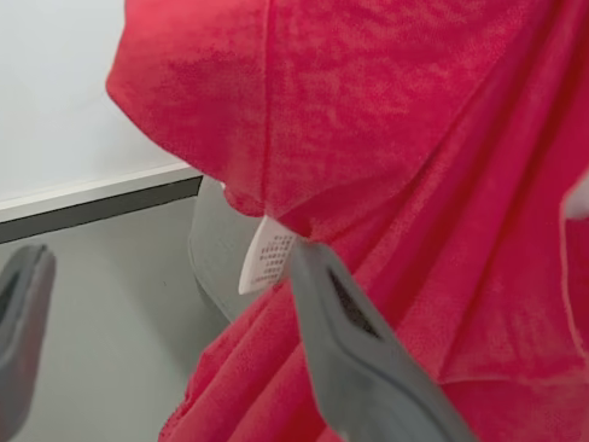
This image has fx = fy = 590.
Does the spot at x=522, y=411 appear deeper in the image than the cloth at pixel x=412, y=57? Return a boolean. True
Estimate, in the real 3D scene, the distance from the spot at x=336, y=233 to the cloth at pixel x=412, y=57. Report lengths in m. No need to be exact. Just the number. 0.04
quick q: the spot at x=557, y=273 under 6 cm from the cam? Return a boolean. False
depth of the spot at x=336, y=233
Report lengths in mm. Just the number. 153
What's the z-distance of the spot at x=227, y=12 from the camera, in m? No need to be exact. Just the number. 0.15
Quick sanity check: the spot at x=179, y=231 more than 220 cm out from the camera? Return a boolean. False
